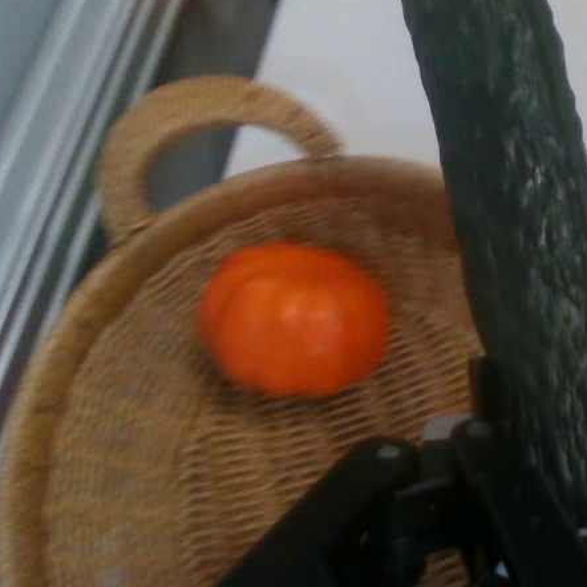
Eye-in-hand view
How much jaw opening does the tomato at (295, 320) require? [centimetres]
Probably around 8.1 cm.
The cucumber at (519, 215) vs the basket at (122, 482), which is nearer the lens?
The cucumber is the nearer one.
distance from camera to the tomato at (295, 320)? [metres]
0.318 m.
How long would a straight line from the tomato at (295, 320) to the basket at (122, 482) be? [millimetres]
Around 117 mm.
